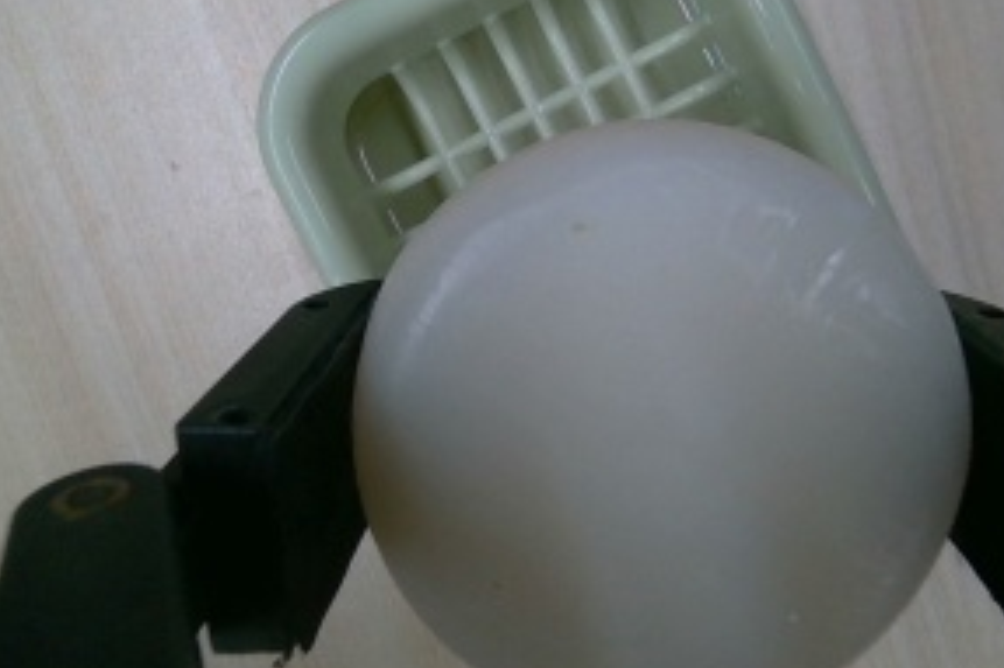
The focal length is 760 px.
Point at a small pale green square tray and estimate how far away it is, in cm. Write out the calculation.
Location: (302, 71)
Edge pixels: (261, 102), (805, 28)
Size in the image = √((805 − 261)² + (102 − 28)²) = 549 px
Real size ≈ 8.4 cm
Depth = focal length × real size / size in the image = 760 × 8.4 / 549 = 11.6 cm
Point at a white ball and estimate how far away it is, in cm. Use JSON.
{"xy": [662, 393], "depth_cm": 7.1}
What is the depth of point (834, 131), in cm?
11.8
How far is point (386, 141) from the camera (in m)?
0.14
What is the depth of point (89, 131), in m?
0.15
